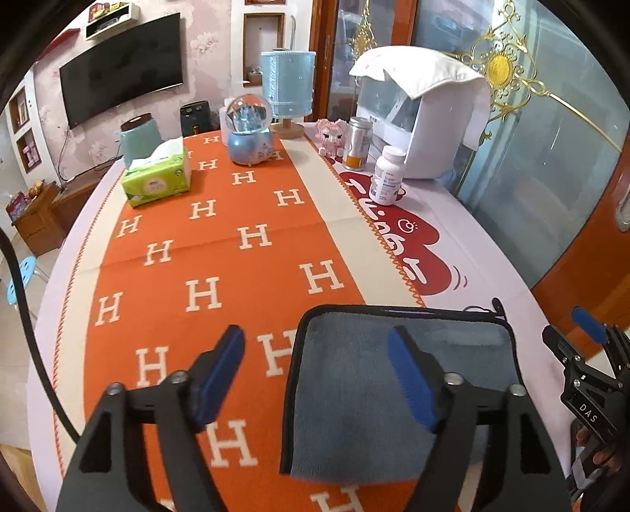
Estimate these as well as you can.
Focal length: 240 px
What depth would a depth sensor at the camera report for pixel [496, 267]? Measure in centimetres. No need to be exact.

35 cm

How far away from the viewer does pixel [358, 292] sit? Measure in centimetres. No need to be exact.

29 cm

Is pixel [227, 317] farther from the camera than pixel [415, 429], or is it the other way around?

pixel [227, 317]

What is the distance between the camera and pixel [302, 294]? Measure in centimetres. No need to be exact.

28 cm

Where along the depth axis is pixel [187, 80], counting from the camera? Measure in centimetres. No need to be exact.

123 cm

